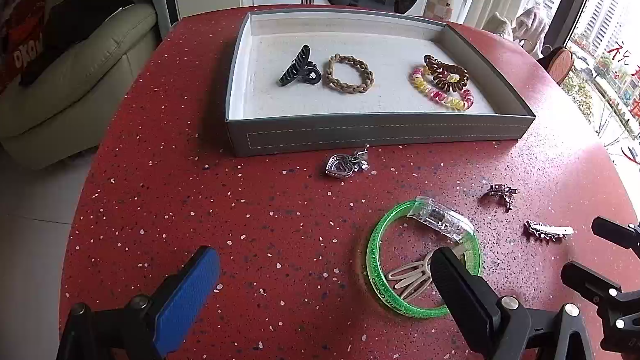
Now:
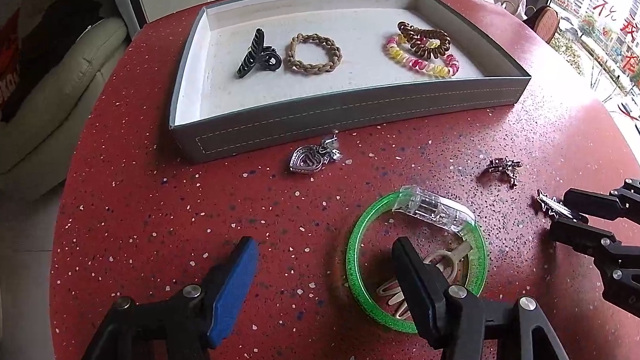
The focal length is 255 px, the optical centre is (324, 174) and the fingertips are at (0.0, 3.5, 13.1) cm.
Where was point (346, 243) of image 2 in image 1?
[368, 239]
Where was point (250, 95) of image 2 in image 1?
[292, 103]
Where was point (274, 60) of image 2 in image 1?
[315, 75]
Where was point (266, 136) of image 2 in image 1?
[306, 141]
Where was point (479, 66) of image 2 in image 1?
[491, 102]
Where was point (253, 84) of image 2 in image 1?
[294, 94]
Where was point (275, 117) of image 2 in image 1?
[318, 126]
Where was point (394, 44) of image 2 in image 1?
[419, 74]
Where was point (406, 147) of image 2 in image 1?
[422, 167]
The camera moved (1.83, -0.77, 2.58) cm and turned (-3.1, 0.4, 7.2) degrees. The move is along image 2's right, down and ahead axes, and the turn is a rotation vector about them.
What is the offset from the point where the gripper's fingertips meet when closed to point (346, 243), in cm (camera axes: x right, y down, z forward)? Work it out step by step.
Same point in image 1: (368, 239)
Lens distortion: small
Without the rotation = (368, 239) rotated by (3.1, -0.4, -7.2) degrees = (373, 219)
Shift in x = 373 − 346 = 27 px
Pixels from centre = 373 − 324 = 49 px
Depth = (focal length × move right − pixels from centre × move ahead) / shift = (255 × 1.83 − 49 × 2.58) / 27 = (466.65 − 126.42) / 27 = 340.23 / 27 = 12.6 cm
Right of the camera = (x − centre x) × depth / focal length = (346 − 324) × 12.6 / 255 = 1.1 cm
Down from the camera = (y − centre y) × depth / focal length = (243 − 174) × 12.6 / 255 = 3.4 cm
Offset = (right, down, depth) − fingertips = (1.1, 3.4, 12.6) − (0.0, 3.5, 13.1) = (1.1, -0.1, -0.5) cm
Is that point where the fingertips would close? yes
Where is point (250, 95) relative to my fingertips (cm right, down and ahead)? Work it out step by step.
Same point in image 1: (292, 103)
Lens distortion: too large to triangulate
Depth by eye ≈ 18.2 cm
Right of the camera ≈ -5.7 cm
Down from the camera ≈ -6.0 cm
Offset = (right, down, depth) − fingertips = (-5.7, -6.0, 18.2) − (0.0, 3.5, 13.1) = (-5.7, -9.5, 5.1) cm
Is that point where the fingertips would close? no
